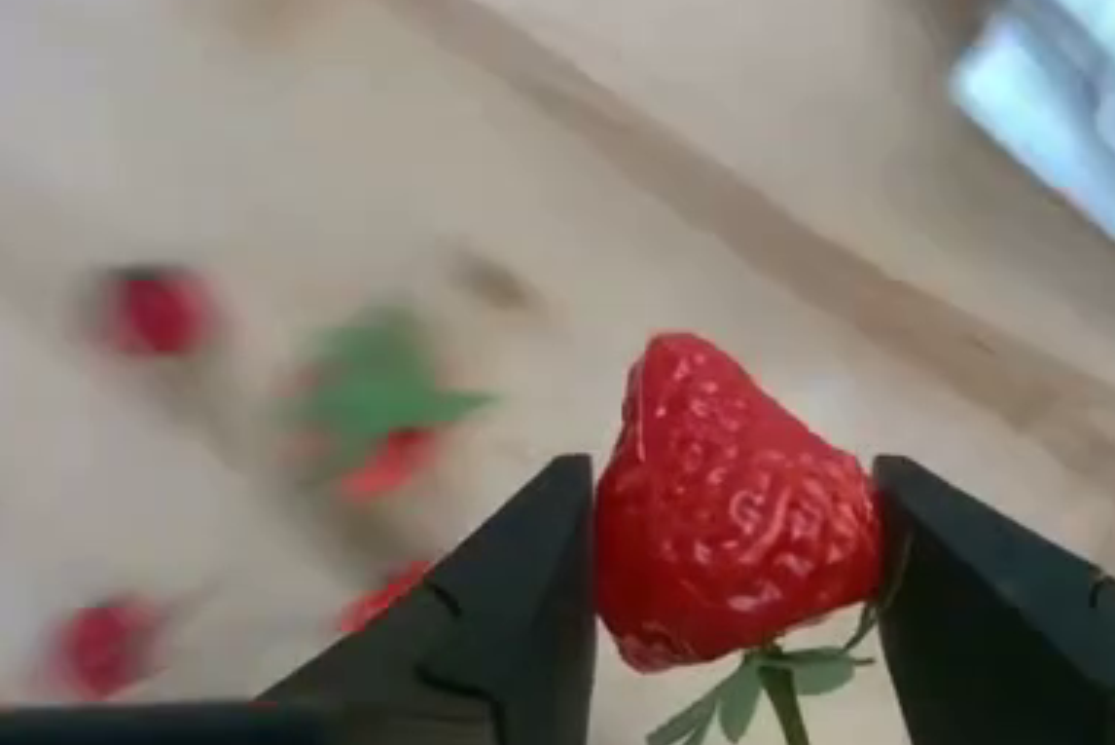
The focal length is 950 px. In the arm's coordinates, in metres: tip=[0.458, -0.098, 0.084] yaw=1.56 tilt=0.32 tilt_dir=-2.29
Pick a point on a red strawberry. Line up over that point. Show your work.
Red strawberry: pixel (737, 506)
Spot straight below the gripper: (754, 496)
Gap right in the image ~ 0.001 m
Gap up in the image ~ 0.004 m
Image right, in the arm's axes = (cos(yaw), sin(yaw)) = (cos(1.56), sin(1.56)) = (0.011, 1.000)
Image up, in the arm's axes = (-sin(yaw), cos(yaw)) = (-1.000, 0.011)
Move = gap right * image right + gap up * image up = 0.001 * (0.011, 1.000) + 0.004 * (-1.000, 0.011) = (-0.004, 0.001) m
New position = tip + move = (0.458, -0.098) + (-0.004, 0.001) = (0.454, -0.097) m
Distance to move = sqrt((-0.004)**2 + 0.001**2) = 0.004 m
Lined up already (within 0.02 m)? 0.004 < 0.02, so yes
